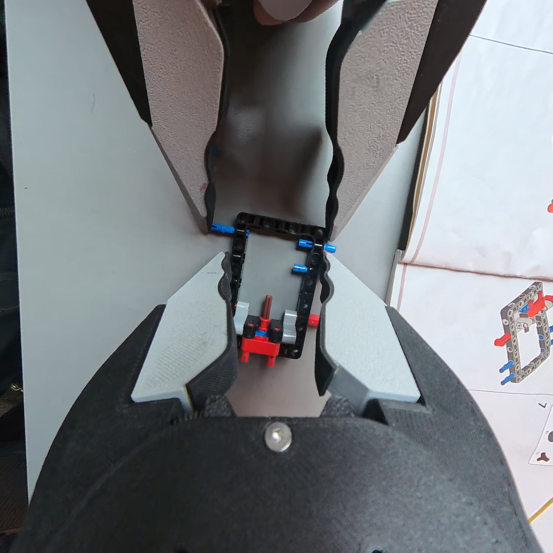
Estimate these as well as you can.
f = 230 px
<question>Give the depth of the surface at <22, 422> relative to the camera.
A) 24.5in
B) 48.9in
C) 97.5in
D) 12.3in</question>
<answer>D) 12.3in</answer>
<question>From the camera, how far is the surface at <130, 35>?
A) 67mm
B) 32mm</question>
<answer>A) 67mm</answer>
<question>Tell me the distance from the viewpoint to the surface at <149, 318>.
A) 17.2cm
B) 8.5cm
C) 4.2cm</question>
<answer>B) 8.5cm</answer>
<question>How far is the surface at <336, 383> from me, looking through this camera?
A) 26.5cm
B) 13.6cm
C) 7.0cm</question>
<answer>C) 7.0cm</answer>
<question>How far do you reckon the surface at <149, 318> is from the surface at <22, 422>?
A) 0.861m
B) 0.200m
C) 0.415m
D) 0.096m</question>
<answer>C) 0.415m</answer>
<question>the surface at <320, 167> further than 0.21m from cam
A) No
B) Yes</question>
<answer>A) No</answer>
